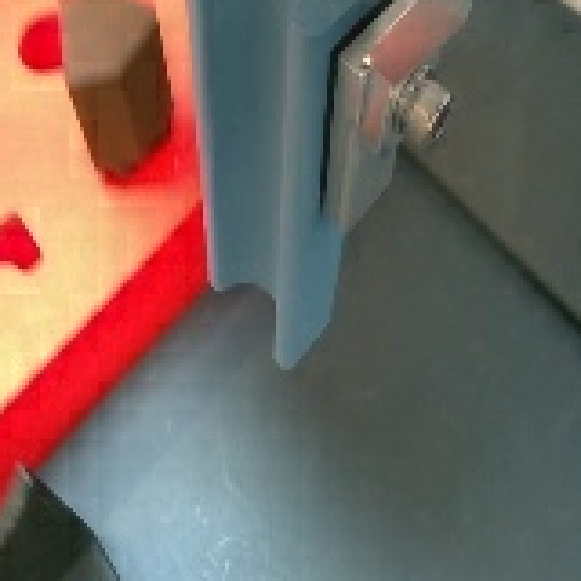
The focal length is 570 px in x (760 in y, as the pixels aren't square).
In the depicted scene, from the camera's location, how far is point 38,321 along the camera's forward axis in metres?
0.219

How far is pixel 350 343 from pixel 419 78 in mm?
165

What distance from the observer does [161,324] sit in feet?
0.877

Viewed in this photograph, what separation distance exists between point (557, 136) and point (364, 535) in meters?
0.160

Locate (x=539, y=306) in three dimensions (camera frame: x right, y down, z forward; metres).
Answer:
(0.119, 0.005, 0.279)

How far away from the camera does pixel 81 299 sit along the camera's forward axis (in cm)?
22.3

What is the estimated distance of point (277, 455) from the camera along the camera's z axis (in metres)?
0.253

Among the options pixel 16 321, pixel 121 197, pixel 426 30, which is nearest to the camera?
pixel 426 30

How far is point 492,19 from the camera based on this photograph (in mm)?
271

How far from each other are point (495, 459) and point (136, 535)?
0.155 meters

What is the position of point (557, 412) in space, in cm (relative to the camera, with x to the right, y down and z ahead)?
(11.8, 4.0, 26.0)

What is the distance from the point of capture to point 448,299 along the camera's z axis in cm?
28.0

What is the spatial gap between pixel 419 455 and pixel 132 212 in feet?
0.482

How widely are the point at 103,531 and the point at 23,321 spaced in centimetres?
7.5

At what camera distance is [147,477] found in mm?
249

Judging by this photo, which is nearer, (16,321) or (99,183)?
(16,321)

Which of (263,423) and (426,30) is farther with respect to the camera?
(263,423)

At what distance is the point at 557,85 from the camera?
259 mm

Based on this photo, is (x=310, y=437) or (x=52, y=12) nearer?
(x=310, y=437)

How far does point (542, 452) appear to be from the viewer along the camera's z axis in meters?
0.254

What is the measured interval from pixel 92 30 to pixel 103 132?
0.029 metres

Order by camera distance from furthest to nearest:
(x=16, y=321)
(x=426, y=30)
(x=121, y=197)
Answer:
(x=121, y=197) > (x=16, y=321) > (x=426, y=30)

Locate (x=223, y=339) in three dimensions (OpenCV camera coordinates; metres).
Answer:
(-0.032, 0.017, 0.272)
